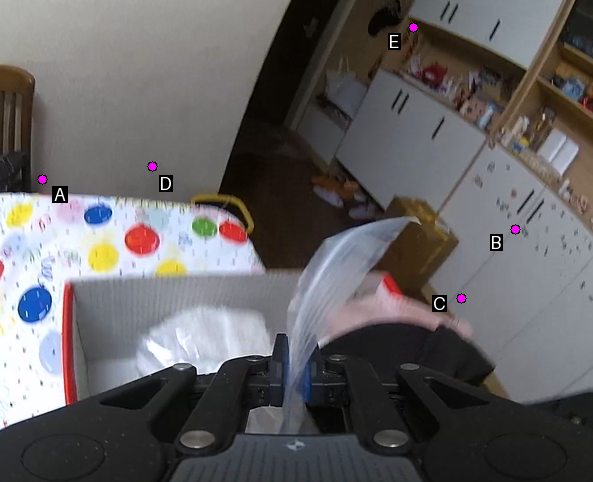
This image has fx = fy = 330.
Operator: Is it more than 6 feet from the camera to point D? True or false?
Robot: False
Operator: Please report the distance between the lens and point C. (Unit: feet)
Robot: I'd say 5.4 feet.
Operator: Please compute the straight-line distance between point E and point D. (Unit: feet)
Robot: Approximately 6.6 feet.
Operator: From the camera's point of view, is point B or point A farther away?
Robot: Point B.
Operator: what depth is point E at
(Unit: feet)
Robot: Approximately 6.2 feet.
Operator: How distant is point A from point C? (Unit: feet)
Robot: 6.6 feet or so.
